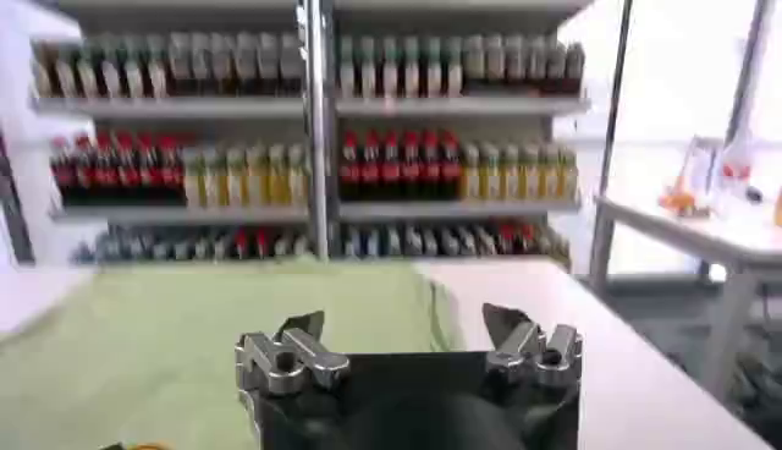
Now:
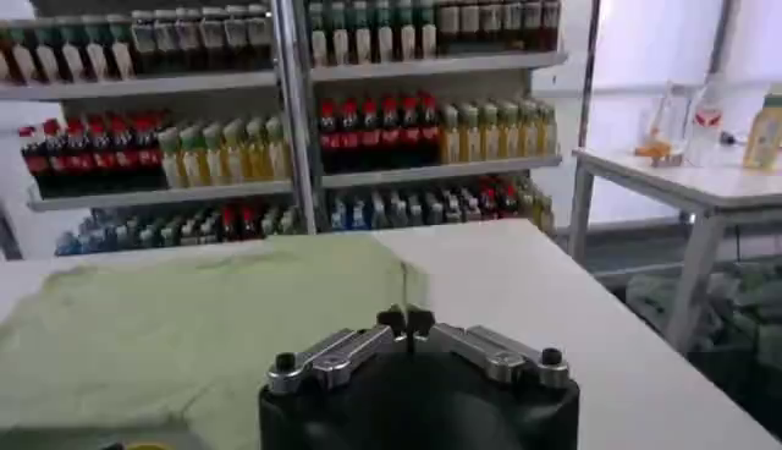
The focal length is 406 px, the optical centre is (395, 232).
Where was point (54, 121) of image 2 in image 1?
[85, 135]
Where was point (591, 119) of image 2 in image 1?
[613, 167]
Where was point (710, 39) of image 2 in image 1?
[731, 98]
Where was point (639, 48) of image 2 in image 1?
[660, 102]
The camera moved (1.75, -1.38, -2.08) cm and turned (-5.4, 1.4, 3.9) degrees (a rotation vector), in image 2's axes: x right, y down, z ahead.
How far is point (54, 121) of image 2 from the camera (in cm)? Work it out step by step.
Match in image 1: (85, 135)
Lens distortion: small
Without the rotation = (85, 135) rotated by (5.4, -1.4, -3.9) degrees = (53, 114)
Disparity in y = 114 − 121 = -7 px, too small to triangulate
Depth by eye ≈ 140.1 cm
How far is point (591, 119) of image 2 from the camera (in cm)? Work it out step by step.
Match in image 1: (613, 167)
Lens distortion: small
Without the rotation = (613, 167) rotated by (5.4, -1.4, -3.9) degrees = (599, 114)
Disparity in x = 599 − 591 = 8 px, too small to triangulate
Depth by eye ≈ 209.3 cm
